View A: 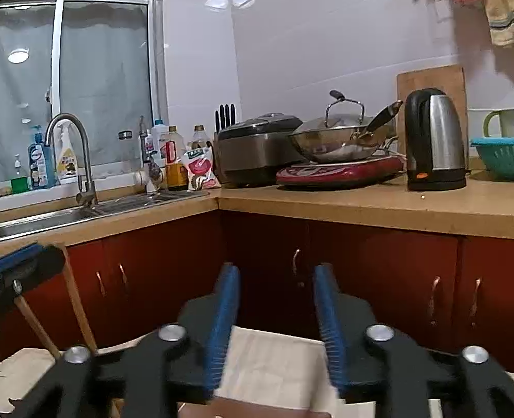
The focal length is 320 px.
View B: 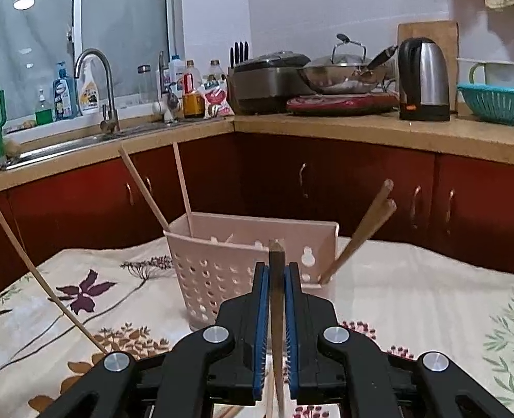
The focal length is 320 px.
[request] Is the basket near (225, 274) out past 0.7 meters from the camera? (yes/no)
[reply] No
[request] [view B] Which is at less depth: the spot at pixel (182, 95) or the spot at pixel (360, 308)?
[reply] The spot at pixel (360, 308)
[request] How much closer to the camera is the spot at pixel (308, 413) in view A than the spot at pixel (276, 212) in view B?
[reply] 0.877 meters
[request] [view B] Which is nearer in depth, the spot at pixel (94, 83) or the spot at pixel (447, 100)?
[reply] The spot at pixel (447, 100)
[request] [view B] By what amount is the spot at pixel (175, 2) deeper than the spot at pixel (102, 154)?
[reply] Approximately 0.595 meters
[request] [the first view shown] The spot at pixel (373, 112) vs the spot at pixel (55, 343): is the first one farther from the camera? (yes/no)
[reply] Yes
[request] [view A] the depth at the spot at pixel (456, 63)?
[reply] Approximately 0.816 meters
